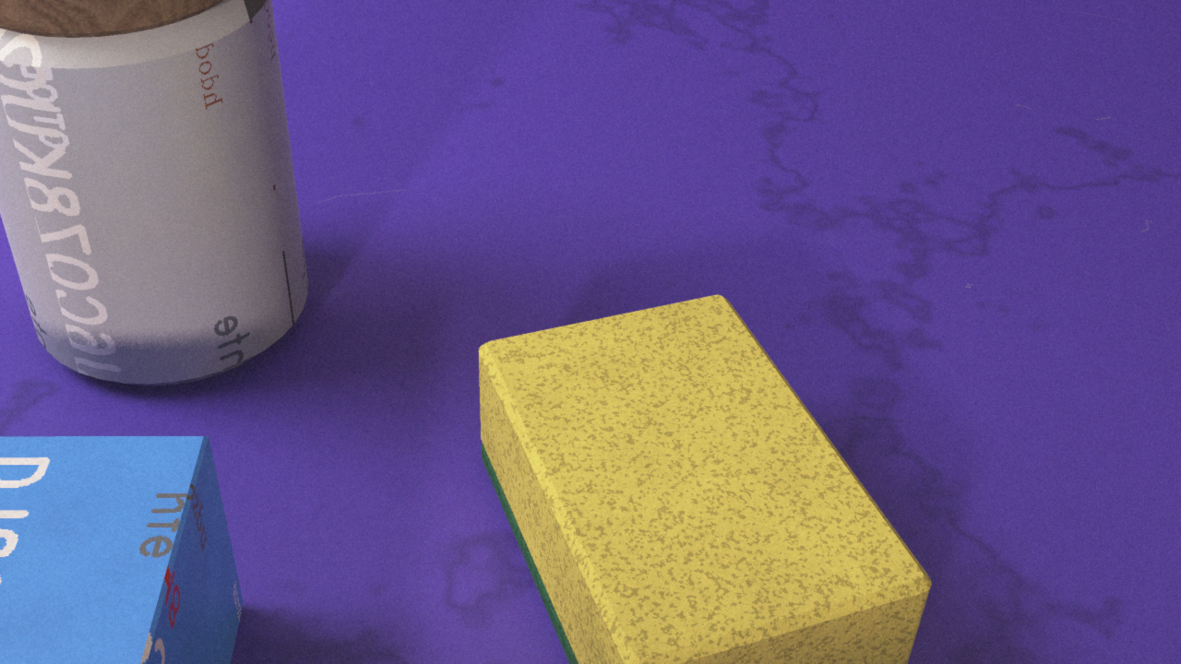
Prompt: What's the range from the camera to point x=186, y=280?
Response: It's roughly 33.5 centimeters from the lens.

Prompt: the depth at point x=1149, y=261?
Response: It's 42.3 centimeters away.

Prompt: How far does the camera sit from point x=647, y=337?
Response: That's 32.2 centimeters.

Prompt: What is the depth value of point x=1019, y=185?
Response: 45.6 centimeters from the camera.

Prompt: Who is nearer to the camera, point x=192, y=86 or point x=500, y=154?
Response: Point x=192, y=86 is the nearer one.

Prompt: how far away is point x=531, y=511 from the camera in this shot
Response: 29.7 centimeters, roughly.

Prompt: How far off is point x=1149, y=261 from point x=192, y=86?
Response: Around 30.0 centimeters.

